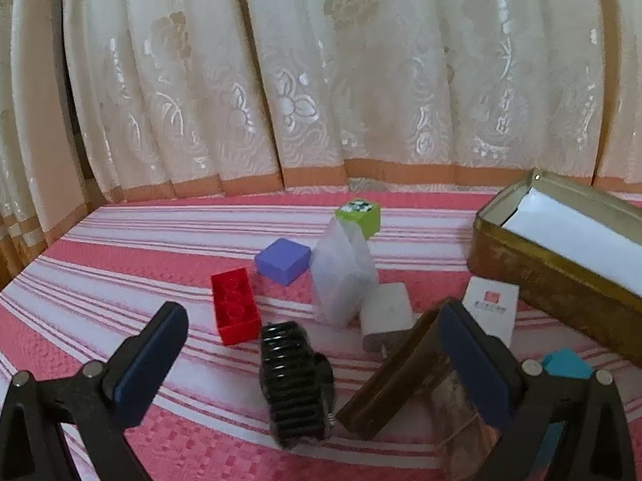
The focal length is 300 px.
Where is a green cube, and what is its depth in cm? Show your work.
Location: (359, 211)
Opposite edges: (346, 202), (380, 228)
Apparent size = √((380 − 346)² + (228 − 202)²) = 43 px
Real size ≈ 4.5 cm
Distance from the camera = focal length × real size ÷ apparent size = 300 × 4.5 ÷ 43 = 31.4 cm
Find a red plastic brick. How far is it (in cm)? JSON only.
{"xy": [236, 313], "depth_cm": 20.8}
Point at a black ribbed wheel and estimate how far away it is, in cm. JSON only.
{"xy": [296, 377], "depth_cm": 13.4}
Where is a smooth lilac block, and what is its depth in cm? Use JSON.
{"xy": [286, 258], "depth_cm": 26.8}
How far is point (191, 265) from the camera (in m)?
0.302
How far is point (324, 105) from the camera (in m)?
0.364
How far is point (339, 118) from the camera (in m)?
0.403
